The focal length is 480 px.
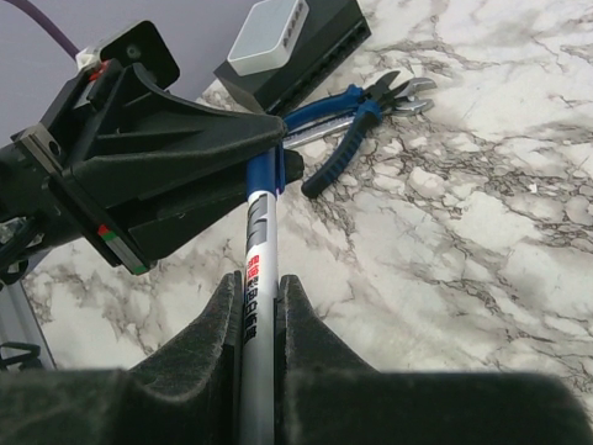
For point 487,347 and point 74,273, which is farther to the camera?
point 74,273

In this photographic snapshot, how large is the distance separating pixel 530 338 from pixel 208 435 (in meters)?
0.293

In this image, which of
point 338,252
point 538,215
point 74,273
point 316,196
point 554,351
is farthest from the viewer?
point 74,273

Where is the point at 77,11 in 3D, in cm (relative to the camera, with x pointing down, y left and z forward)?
(-25.6, 26.7, 57.8)

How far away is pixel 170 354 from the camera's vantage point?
0.289ft

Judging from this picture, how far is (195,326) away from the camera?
0.341 feet

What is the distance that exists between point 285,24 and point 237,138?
15.08 inches

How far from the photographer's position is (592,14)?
0.431 meters

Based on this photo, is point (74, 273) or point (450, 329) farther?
point (74, 273)

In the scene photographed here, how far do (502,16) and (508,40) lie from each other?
0.038 metres

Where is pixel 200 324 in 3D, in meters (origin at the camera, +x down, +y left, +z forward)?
(0.022, 0.021, 0.105)

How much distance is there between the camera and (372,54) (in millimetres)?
545

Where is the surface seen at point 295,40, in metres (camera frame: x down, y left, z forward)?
(-0.201, 0.002, 0.531)

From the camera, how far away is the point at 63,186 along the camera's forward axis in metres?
0.194

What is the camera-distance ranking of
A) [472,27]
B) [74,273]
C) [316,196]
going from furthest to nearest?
[74,273] → [472,27] → [316,196]

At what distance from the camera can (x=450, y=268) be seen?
360 mm

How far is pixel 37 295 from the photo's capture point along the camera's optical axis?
0.592 meters

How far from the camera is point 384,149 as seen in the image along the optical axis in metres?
0.457

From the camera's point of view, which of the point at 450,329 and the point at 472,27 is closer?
the point at 450,329

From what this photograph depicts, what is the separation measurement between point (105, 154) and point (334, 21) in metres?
0.401

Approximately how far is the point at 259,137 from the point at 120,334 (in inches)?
14.77

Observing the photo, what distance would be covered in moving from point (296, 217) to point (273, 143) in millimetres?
279

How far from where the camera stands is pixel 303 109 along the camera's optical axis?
1.683 feet
